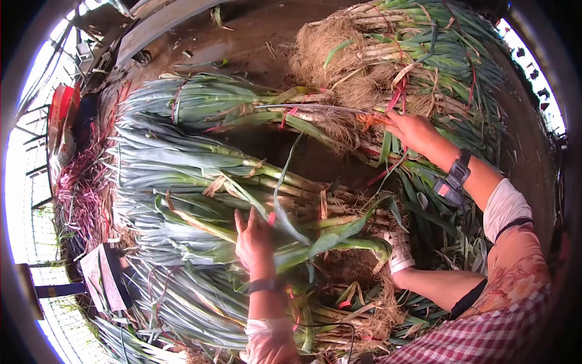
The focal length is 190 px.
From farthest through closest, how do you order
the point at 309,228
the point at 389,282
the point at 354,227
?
the point at 389,282
the point at 309,228
the point at 354,227

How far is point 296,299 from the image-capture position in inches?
18.19

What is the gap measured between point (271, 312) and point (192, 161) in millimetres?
371

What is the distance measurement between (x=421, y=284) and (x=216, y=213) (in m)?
0.56

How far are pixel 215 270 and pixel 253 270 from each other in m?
0.21

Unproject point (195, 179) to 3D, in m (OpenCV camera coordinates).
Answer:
(-0.241, -0.026, 0.431)

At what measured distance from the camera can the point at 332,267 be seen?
0.54 m

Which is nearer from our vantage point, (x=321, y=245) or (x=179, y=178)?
(x=321, y=245)

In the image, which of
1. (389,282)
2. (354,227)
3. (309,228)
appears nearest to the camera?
(354,227)

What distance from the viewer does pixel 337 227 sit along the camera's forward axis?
0.40 m

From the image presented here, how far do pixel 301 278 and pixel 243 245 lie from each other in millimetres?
238

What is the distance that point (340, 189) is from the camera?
0.47 meters

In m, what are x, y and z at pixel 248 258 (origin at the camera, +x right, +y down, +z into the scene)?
(-0.090, 0.145, 0.367)

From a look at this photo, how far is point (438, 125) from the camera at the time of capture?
0.48 metres

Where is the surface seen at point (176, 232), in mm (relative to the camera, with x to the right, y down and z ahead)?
(-318, 120, 437)

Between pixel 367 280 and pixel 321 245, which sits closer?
pixel 321 245

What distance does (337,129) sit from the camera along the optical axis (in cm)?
50.9

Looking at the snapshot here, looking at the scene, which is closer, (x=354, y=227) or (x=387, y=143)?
(x=354, y=227)

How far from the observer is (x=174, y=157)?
402mm

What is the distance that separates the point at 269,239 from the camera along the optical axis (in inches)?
15.09

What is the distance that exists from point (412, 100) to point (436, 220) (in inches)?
17.36

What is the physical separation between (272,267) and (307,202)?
0.527 feet

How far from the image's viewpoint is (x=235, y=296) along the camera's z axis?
42.7 centimetres
